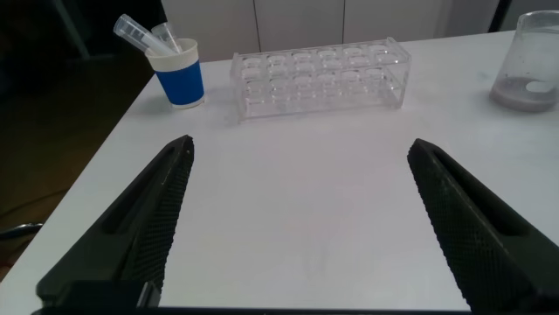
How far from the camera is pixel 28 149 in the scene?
1872 mm

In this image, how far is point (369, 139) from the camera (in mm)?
358

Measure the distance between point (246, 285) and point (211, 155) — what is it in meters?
0.181

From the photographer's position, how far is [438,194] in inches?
3.75

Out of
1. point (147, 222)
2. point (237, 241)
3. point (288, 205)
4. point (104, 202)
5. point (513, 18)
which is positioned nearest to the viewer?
point (147, 222)

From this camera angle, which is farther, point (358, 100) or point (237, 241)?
point (358, 100)

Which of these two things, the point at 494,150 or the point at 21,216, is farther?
the point at 21,216

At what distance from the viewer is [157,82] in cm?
55.5

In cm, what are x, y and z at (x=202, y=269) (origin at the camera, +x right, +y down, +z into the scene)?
(-6.3, 9.9, 24.8)

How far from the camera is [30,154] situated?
182.6 cm

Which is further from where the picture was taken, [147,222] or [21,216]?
[21,216]

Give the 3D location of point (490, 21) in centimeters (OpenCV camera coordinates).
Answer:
(89.5, -56.1, 116.1)

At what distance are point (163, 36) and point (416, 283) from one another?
1.479 feet

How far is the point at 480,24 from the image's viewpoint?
1178mm

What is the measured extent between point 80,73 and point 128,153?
9.958 ft

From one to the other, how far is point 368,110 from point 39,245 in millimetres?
422

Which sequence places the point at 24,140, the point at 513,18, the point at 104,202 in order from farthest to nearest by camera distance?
1. the point at 24,140
2. the point at 513,18
3. the point at 104,202

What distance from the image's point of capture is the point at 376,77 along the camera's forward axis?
391 millimetres

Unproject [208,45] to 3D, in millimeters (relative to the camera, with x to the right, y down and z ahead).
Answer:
(-282, -476, 1203)

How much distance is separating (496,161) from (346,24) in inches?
45.68

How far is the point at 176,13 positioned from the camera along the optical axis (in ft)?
3.484

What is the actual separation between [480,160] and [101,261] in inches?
14.52

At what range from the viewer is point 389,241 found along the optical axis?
0.817 ft
